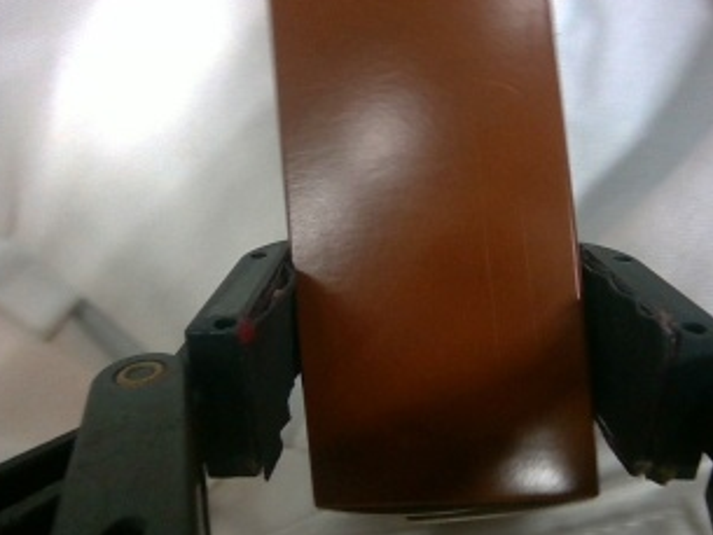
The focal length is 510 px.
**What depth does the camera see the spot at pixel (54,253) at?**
Approximately 17.5 centimetres

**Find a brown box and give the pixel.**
(431,244)

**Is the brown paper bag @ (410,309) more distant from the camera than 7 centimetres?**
Not in frame

